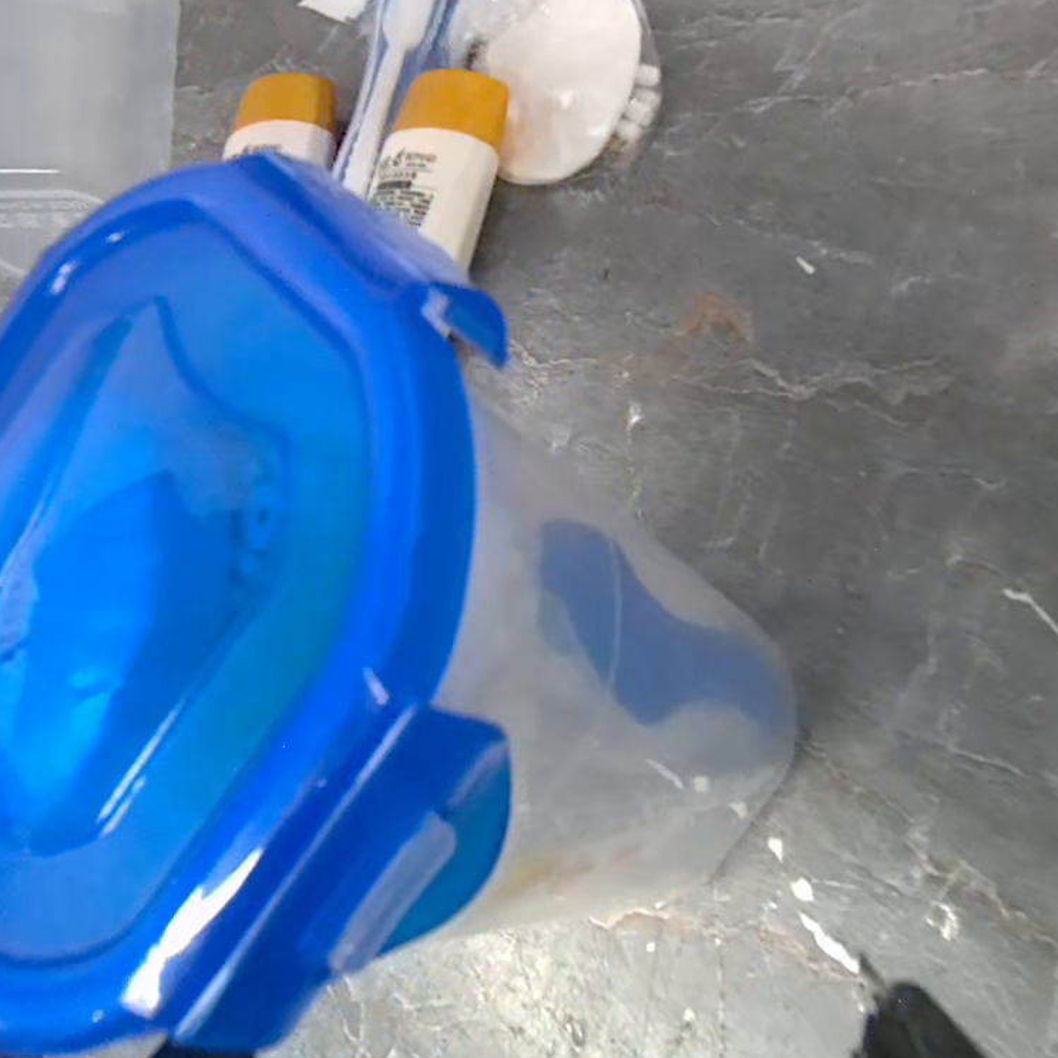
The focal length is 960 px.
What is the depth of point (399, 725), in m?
0.08
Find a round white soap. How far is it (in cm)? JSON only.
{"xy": [566, 54], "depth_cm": 26.9}
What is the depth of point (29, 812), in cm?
9.2
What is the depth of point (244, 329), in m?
0.10
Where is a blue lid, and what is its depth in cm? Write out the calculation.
Location: (167, 791)
Endpoints: (171, 175), (171, 1034)
Apparent size = 1034 - 175 = 859 px
Real size ≈ 8.0 cm
Distance = focal length × real size / apparent size = 960 × 8.0 / 859 = 8.9 cm
